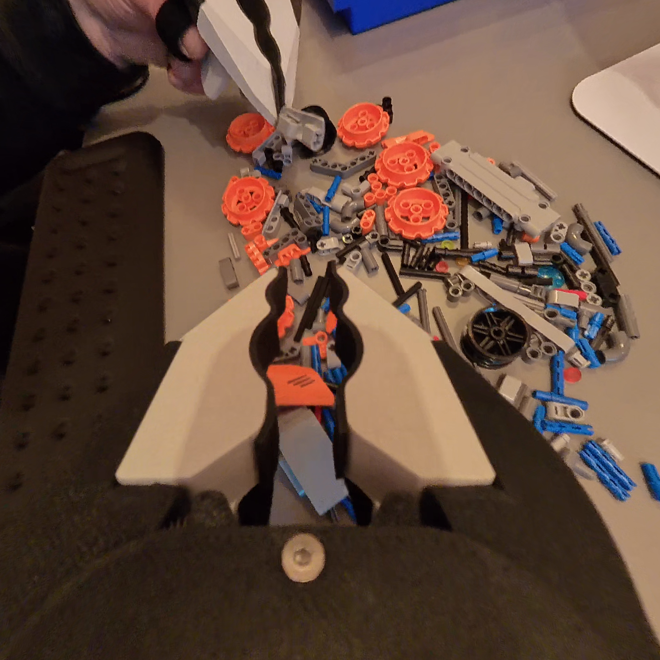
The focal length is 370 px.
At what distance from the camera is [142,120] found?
0.320 meters

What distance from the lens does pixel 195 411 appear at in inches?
2.93

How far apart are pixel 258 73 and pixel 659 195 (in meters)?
0.258

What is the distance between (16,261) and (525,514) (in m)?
0.329

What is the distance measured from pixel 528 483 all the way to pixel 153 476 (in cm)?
6.4

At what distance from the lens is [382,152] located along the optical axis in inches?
10.94

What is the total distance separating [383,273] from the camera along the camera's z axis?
0.240m

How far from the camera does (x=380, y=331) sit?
99 millimetres

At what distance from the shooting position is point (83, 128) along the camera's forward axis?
1.038 feet

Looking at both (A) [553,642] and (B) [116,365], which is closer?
(A) [553,642]

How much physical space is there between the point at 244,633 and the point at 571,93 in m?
0.367

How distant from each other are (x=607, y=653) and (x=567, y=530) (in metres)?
0.016

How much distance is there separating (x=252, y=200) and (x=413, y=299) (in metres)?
0.134

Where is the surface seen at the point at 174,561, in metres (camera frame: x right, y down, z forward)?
(-0.021, 0.031, 0.050)

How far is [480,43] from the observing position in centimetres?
31.2

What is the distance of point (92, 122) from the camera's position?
12.86 inches

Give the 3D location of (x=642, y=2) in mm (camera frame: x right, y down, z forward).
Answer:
(263, -279, 308)

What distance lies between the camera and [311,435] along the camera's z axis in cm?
19.0

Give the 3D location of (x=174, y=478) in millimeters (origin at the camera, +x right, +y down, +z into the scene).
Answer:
(-27, 25, 63)
